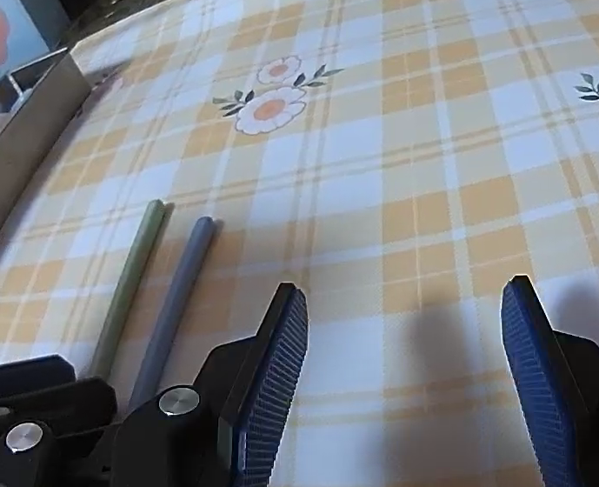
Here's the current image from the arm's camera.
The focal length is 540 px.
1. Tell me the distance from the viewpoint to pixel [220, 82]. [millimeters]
311 mm
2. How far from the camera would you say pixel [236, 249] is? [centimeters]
21.4 cm
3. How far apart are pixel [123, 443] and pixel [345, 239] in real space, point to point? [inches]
5.2 in
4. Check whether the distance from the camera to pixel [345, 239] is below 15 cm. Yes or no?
no
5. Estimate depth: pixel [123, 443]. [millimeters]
75 mm
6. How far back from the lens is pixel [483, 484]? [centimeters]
12.3 cm
